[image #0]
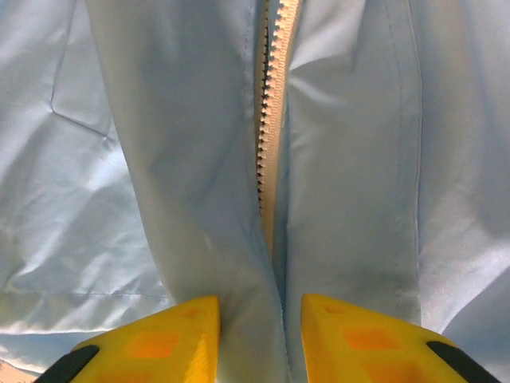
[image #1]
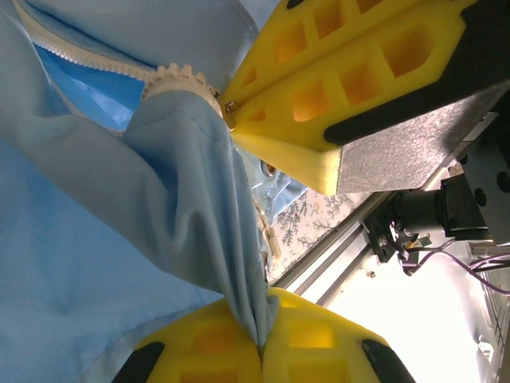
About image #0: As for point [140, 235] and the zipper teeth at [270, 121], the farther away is point [140, 235].
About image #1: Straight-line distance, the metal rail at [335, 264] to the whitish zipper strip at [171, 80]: 33.2 cm.
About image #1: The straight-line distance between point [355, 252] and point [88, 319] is 31.1 cm.
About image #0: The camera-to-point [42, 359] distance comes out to 17.4 cm.
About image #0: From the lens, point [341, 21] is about 11.0 cm away.
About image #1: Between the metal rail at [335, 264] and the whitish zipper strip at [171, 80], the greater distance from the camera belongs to the metal rail.
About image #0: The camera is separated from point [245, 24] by 11.4 cm.
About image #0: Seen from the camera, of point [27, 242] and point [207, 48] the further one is point [27, 242].
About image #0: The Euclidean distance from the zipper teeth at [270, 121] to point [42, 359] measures 18.3 cm.
